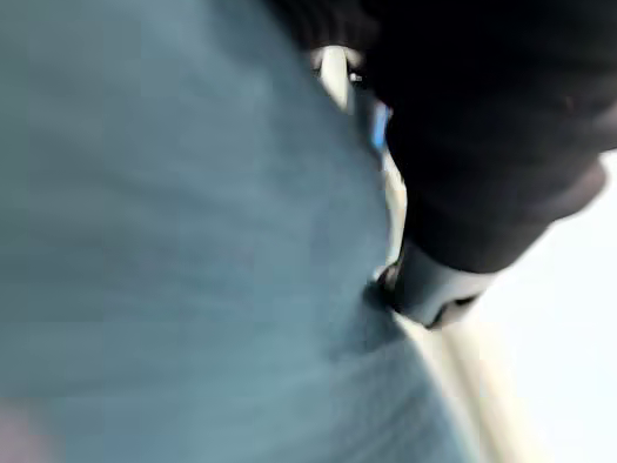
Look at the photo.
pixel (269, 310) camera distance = 7.1 cm
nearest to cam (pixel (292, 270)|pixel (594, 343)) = pixel (292, 270)
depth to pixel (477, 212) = 6.7 cm
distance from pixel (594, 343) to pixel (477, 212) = 62.8 cm
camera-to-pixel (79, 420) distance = 4.7 cm
